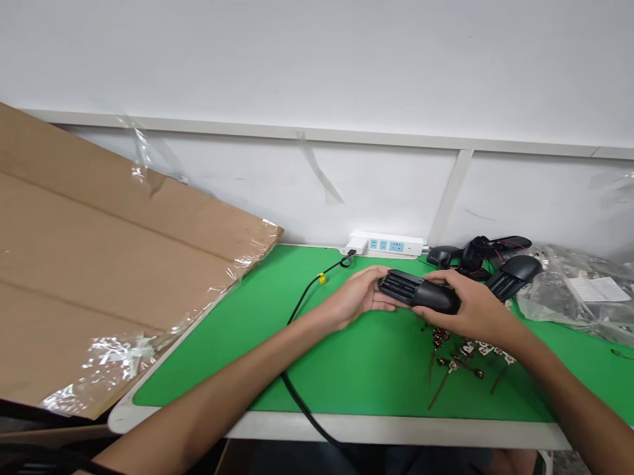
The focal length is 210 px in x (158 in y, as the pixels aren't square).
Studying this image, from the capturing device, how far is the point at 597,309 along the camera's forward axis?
0.228 m

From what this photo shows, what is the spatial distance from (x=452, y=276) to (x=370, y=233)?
0.260m

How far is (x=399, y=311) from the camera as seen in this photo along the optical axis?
1.172 ft

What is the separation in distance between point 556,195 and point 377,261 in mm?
446

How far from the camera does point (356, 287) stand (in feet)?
0.950

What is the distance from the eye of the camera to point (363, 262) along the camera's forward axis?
19.09 inches

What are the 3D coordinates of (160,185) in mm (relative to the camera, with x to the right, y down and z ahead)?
(-266, -124, 484)

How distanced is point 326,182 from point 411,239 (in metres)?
0.253

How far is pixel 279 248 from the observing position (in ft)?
1.749

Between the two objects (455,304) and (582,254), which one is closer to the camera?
(455,304)

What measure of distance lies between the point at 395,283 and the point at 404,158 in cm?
29.9

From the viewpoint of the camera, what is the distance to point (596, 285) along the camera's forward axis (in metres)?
0.256

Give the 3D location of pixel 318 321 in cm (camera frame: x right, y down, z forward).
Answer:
(0.3, 13.8, 27.4)

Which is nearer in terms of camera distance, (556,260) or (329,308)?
(329,308)

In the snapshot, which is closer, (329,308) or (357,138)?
(329,308)

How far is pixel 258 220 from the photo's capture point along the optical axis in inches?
18.80

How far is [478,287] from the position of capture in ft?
0.752

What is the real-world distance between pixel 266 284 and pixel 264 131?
14.74 inches

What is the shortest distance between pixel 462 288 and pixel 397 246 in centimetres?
24.6

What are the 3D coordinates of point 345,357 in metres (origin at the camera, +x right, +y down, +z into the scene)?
(0.040, 0.228, 0.303)

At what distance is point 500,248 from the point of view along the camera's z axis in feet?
1.245
